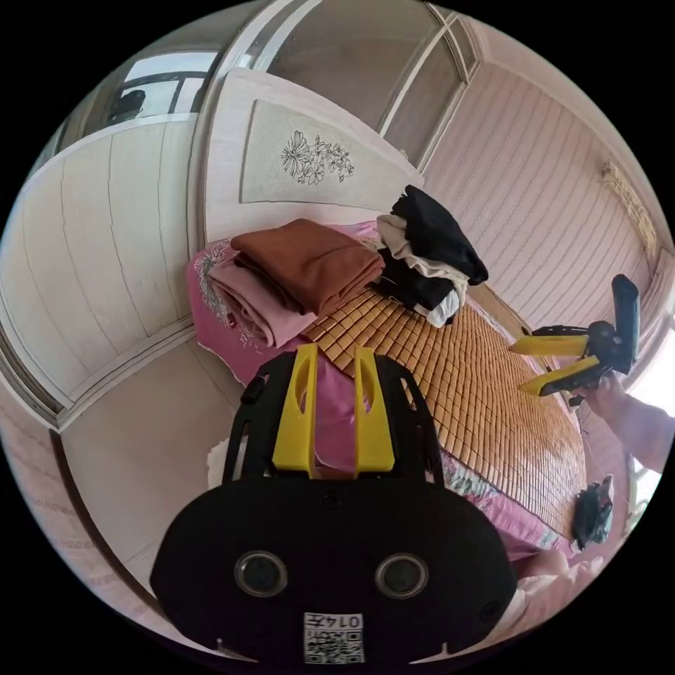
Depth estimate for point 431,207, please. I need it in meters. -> roughly 0.468 m
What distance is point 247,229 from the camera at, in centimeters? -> roughly 57.6 cm
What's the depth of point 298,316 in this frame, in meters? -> roughly 0.366 m
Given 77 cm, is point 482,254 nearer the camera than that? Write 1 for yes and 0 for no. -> 0
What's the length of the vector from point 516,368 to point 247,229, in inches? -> roughly 50.7 in
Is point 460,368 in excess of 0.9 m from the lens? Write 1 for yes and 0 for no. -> 0
